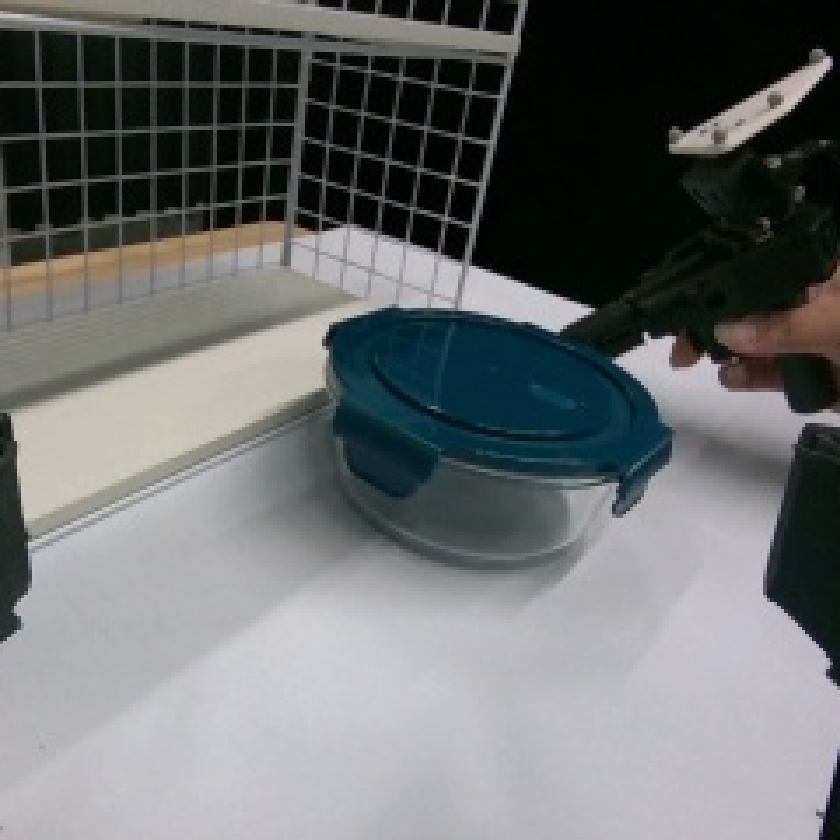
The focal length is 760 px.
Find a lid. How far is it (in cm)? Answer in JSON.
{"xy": [463, 386], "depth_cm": 33.3}
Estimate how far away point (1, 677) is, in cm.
24.7
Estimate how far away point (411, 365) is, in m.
0.343
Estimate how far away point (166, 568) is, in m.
0.303
